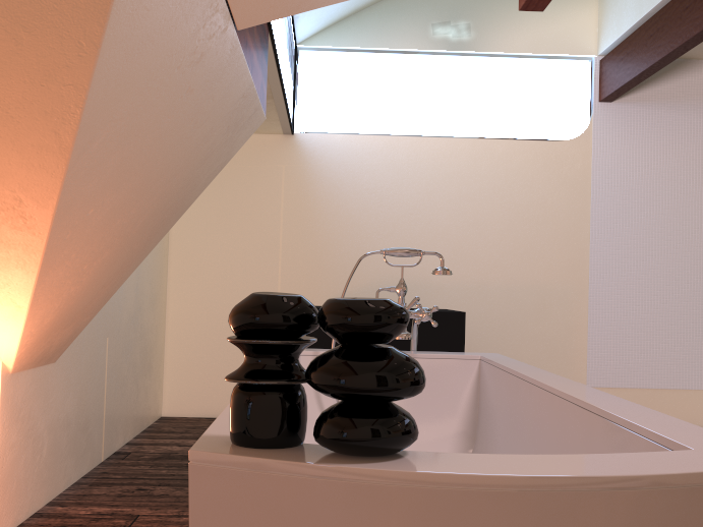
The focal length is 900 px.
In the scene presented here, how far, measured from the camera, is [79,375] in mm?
3941

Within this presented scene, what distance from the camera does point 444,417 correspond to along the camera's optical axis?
307 centimetres

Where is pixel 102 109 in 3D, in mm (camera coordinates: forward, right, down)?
(1988, -548, -339)

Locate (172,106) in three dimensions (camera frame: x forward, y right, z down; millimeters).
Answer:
(2416, -478, -420)

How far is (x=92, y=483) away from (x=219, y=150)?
164 cm

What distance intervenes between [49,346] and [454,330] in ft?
7.70

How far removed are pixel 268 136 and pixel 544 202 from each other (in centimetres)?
192

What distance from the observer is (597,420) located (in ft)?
5.65

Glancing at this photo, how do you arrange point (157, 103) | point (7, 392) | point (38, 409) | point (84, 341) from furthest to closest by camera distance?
point (84, 341), point (38, 409), point (7, 392), point (157, 103)

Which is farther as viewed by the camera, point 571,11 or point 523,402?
point 571,11

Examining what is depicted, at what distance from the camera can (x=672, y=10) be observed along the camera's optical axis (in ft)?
16.0

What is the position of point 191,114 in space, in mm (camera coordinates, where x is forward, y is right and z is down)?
(2637, -466, -435)

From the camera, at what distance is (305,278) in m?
6.03

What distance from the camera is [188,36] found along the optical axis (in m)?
2.13

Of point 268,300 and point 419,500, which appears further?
point 268,300

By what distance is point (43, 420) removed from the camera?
3.45m

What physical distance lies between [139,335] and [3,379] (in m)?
2.18

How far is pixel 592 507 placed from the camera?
3.50ft

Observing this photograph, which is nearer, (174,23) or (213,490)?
(213,490)

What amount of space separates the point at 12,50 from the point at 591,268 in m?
4.91

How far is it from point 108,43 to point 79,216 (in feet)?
2.51

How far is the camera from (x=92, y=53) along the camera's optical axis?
176 centimetres

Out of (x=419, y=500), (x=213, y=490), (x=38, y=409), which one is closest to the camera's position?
(x=419, y=500)
